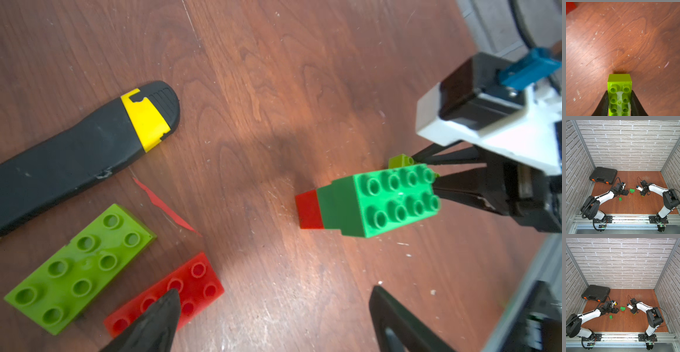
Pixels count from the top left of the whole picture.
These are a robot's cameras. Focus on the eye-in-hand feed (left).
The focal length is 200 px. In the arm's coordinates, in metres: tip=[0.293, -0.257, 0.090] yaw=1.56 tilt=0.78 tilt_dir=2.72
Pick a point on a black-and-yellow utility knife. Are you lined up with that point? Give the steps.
Black-and-yellow utility knife: pixel (76, 158)
Where the gripper would land, going straight down: (243, 267)
Gap right in the picture ≈ -0.114 m
Gap up in the picture ≈ 0.070 m
Picture right, in the arm's axes = (cos(yaw), sin(yaw)) = (cos(1.56), sin(1.56)) = (0.011, 1.000)
Picture up, in the arm's axes = (-sin(yaw), cos(yaw)) = (-1.000, 0.011)
Move = gap right * picture right + gap up * picture up = -0.114 * (0.011, 1.000) + 0.070 * (-1.000, 0.011) = (-0.071, -0.113) m
New position = tip + move = (0.293, -0.257) + (-0.071, -0.113) = (0.222, -0.370) m
Distance to move = sqrt((-0.071)^2 + (-0.113)^2) = 0.133 m
Lined up (within 0.02 m)? 0.133 >= 0.02, so no
